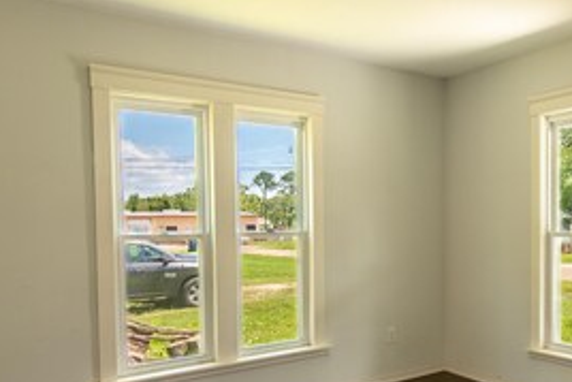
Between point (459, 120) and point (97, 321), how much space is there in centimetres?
309

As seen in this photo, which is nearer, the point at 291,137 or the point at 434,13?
the point at 434,13

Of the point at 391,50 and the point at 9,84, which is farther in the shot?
the point at 391,50

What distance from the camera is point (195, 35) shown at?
3944 mm

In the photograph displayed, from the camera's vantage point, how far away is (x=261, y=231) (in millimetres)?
4154

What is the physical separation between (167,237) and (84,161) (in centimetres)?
65

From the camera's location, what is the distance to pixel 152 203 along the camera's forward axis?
383 cm

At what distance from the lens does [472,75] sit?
178 inches

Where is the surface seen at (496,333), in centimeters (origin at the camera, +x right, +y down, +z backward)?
(170, 116, -414)

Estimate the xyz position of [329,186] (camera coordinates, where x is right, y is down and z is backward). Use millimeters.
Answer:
(370, -22, -4314)

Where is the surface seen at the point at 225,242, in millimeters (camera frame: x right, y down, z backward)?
(-362, 363, -3938)

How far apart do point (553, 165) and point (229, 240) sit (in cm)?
239

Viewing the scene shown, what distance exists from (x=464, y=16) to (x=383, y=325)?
2462mm

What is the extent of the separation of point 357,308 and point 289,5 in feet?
7.46

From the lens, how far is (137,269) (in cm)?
378

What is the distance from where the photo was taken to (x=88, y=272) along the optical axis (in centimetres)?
359

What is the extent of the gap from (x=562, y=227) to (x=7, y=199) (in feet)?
11.3

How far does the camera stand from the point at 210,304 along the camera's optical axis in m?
3.91

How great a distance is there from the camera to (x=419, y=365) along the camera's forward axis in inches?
180

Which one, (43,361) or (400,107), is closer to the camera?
(43,361)

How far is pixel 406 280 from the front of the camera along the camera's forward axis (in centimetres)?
457
